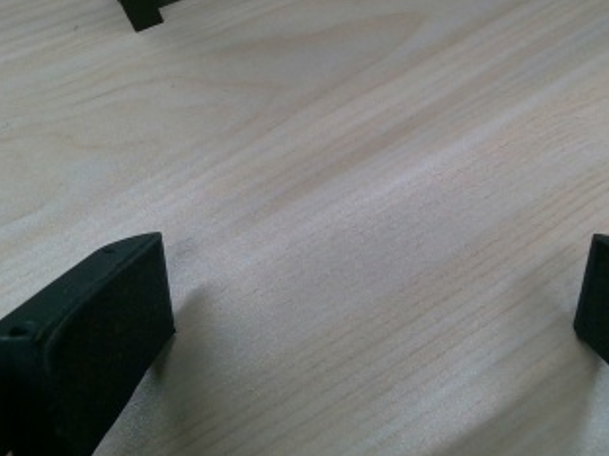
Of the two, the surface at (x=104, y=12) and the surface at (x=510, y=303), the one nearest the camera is the surface at (x=510, y=303).
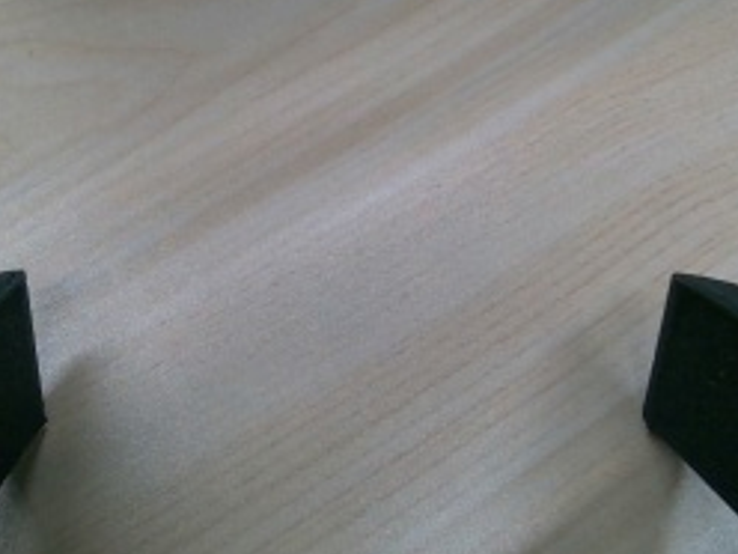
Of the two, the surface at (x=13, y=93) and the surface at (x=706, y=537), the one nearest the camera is the surface at (x=706, y=537).
